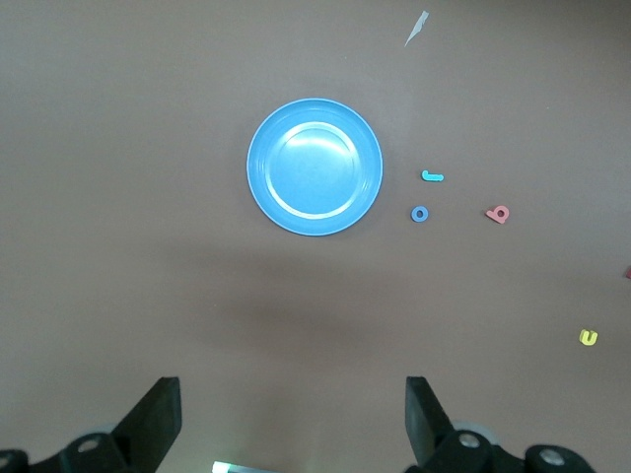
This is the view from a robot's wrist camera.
(1) How far does the camera sit from the spot at (583, 373)?
[A] 2.35 m
[B] 0.64 m
[C] 1.23 m
Solution: B
(2) For this image, determine the depth of the spot at (202, 431).
[A] 0.98 m
[B] 0.65 m
Solution: B
(3) Tell me the distance between the camera and the spot at (313, 319).
[A] 0.62 m
[B] 1.30 m
[C] 2.73 m
[D] 0.30 m
Solution: A
(4) If I'm looking through this camera, how far away is the spot at (611, 251)?
[A] 0.99 m
[B] 0.61 m
Solution: B
(5) depth from camera for the spot at (37, 175)
[A] 0.58 m
[B] 0.27 m
Solution: A
